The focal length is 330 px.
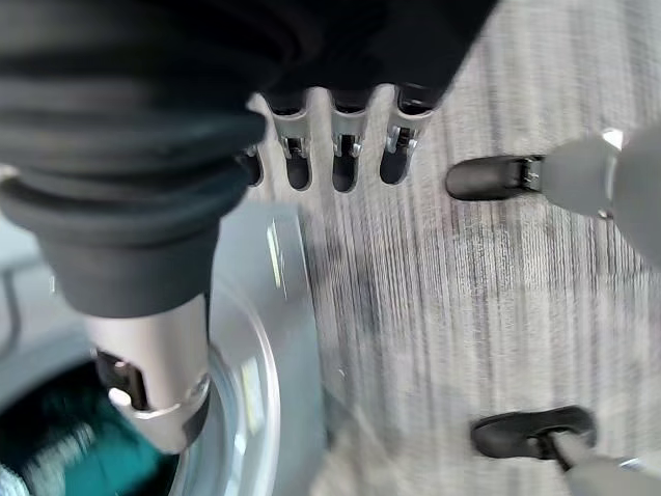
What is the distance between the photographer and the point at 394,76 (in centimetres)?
8.4

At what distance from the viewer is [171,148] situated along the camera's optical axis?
0.05 metres

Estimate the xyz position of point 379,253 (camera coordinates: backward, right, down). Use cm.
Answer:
(-59.9, 8.8, 1.1)

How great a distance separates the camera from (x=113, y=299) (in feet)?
0.18

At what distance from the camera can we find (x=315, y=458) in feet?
1.73

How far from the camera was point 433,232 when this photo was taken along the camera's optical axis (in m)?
0.57

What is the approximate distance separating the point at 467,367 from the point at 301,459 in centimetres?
32.0

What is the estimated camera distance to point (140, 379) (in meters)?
0.07

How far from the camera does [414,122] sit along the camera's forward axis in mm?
134

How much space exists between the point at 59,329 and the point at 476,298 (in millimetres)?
558

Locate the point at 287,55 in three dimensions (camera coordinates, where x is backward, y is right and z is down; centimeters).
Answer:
(-6.3, -0.8, -3.6)

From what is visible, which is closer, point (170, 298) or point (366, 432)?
point (170, 298)

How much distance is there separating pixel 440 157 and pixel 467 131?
0.175ft

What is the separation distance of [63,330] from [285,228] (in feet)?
1.17

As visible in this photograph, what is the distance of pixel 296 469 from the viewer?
1.474ft

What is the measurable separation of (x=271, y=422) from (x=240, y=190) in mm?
408

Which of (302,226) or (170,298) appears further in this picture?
(302,226)

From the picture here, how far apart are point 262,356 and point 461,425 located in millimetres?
426

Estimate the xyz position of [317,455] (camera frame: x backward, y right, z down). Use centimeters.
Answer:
(-52.8, -2.3, 34.3)

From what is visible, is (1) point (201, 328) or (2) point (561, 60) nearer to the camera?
(1) point (201, 328)

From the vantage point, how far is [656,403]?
51.3 centimetres
